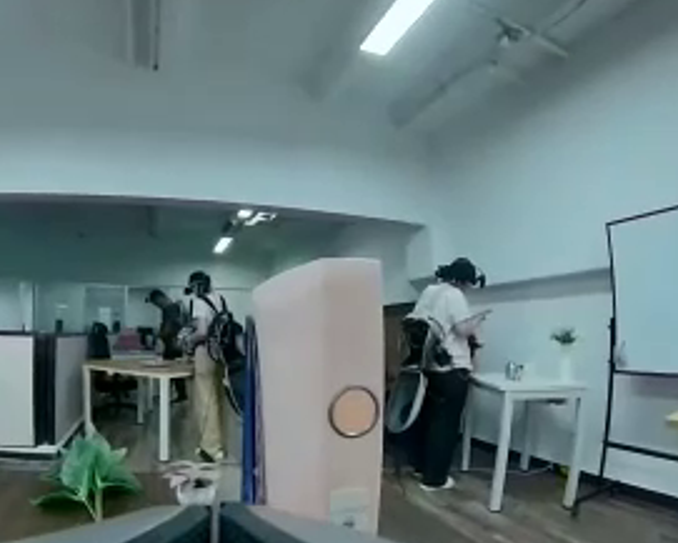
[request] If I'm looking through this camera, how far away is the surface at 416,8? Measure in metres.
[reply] roughly 2.00 m
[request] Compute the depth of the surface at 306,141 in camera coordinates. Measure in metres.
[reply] roughly 3.38 m
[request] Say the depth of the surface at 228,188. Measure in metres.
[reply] roughly 2.99 m
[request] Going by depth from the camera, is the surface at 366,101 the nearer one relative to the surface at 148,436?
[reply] no
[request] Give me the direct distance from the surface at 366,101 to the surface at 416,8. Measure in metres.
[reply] roughly 1.67 m
